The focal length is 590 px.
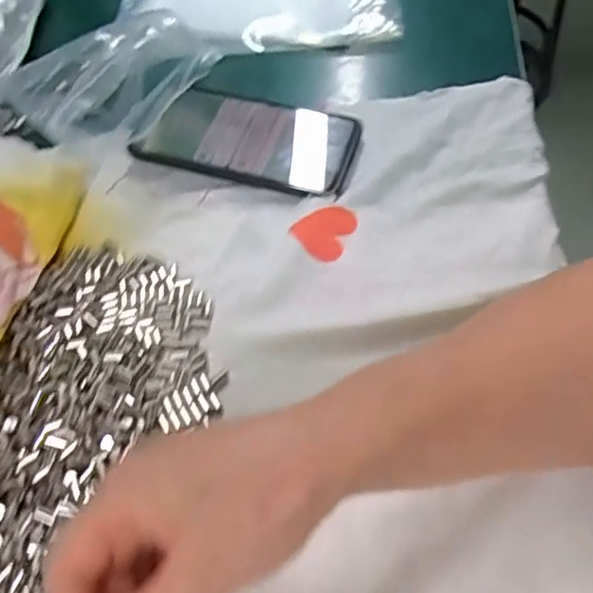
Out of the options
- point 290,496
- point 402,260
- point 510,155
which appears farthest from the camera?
point 510,155

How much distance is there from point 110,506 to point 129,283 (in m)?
0.202

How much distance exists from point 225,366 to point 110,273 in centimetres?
10.7

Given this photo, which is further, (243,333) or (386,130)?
(386,130)

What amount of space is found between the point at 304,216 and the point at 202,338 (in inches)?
4.18

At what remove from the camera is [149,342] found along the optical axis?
1.162 feet

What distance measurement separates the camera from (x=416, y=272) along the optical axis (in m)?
0.373

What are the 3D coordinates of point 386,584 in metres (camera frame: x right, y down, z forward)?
(0.042, 0.133, 0.275)

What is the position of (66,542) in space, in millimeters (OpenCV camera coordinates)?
(-77, 83, 199)

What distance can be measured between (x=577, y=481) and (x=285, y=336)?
0.550 feet

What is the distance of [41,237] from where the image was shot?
1.278 feet

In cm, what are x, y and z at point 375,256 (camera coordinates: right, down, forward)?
(5.1, -2.6, 38.0)

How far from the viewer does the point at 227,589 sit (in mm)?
196

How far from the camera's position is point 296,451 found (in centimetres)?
20.9

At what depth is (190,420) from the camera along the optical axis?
12.81 inches

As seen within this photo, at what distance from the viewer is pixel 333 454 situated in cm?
20.9

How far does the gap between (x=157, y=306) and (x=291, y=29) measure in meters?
0.292

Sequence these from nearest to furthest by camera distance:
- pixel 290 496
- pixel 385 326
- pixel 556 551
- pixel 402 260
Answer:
pixel 290 496 < pixel 556 551 < pixel 385 326 < pixel 402 260

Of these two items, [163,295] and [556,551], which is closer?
[556,551]

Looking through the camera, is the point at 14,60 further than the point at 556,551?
Yes

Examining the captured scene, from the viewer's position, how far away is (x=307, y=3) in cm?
58.9

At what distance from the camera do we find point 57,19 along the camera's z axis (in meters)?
0.560

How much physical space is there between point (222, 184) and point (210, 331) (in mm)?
121
